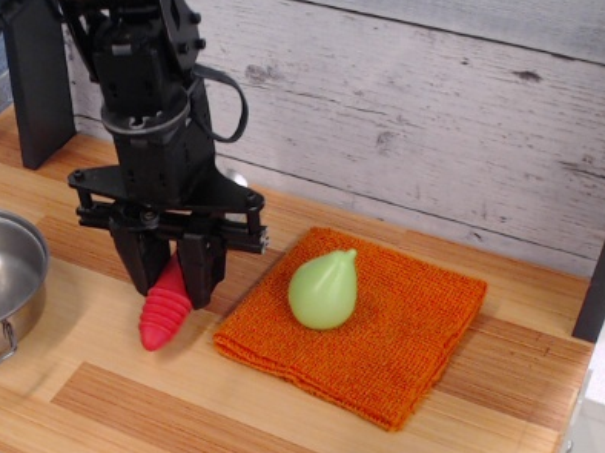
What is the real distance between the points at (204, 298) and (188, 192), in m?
0.057
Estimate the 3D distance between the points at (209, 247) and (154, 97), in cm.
8.0
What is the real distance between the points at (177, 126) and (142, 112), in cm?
1.6
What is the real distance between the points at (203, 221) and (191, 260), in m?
0.021
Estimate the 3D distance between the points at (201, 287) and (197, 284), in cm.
0.3
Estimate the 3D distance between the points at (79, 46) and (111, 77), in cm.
1.8
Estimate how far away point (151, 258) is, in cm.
47.7
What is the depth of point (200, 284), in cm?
46.1
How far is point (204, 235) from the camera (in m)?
0.438
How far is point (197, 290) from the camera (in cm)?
46.6
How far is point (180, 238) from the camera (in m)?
0.444
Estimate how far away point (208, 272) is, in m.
0.453
